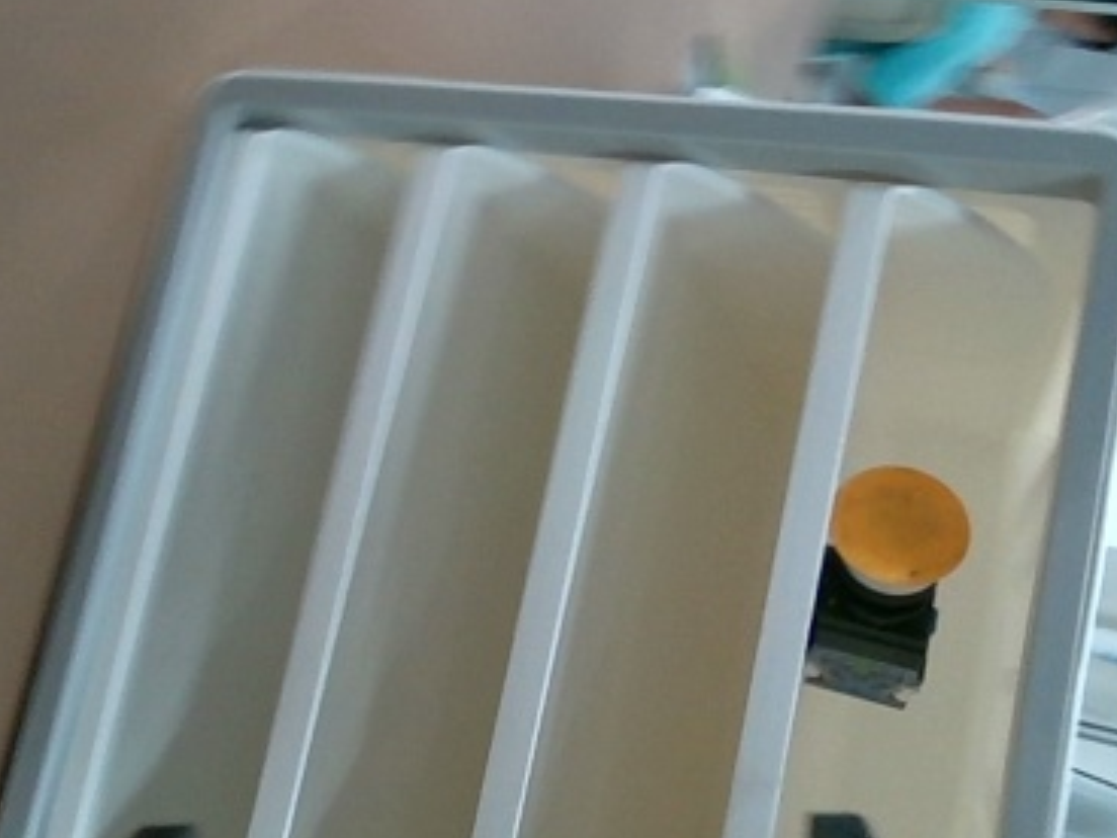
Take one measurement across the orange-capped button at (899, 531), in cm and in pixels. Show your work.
True size ≈ 3.6 cm
Edge pixels: (899, 466), (899, 593)
Apparent size = 593 − 466 = 127 px
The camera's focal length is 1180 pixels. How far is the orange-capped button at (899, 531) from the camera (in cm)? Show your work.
Depth = focal length × true size ÷ apparent size = 1180 × 3.6 ÷ 127 = 33.4 cm
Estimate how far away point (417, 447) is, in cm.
36.5
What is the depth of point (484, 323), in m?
0.380
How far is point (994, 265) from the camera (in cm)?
33.2
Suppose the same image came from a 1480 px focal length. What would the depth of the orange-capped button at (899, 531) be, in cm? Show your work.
Depth = focal length × true size ÷ apparent size = 1480 × 3.6 ÷ 127 = 42.0 cm
